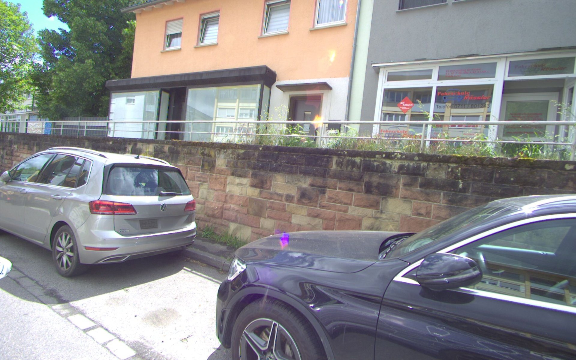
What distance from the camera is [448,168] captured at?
12.5 ft

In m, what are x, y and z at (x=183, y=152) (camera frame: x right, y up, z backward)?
(-2.27, 0.74, -6.35)

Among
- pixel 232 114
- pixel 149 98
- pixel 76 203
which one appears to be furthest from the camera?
pixel 149 98

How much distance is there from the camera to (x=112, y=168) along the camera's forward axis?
3.75 m

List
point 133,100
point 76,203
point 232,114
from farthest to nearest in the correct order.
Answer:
point 133,100
point 232,114
point 76,203

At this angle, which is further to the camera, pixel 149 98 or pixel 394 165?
pixel 149 98

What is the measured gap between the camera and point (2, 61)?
19747mm

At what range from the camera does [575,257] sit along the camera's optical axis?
232 centimetres

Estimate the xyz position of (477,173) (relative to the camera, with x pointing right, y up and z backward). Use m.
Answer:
(2.28, 0.17, -3.59)

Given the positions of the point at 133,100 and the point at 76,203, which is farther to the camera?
the point at 133,100

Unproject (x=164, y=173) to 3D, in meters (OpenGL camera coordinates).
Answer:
(-1.83, 0.20, -4.34)

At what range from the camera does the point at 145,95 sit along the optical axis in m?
12.5

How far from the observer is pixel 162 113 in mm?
12149

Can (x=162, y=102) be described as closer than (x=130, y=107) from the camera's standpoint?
Yes

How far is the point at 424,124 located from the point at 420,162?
1.83ft

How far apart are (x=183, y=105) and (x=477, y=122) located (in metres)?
11.4

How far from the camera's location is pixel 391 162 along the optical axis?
4178 millimetres

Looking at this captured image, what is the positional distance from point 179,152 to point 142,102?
25.0ft

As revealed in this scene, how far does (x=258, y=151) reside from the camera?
5.37m

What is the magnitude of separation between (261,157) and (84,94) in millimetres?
13538

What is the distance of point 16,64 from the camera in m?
18.8

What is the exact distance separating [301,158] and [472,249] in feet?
9.14

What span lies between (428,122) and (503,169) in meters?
1.05
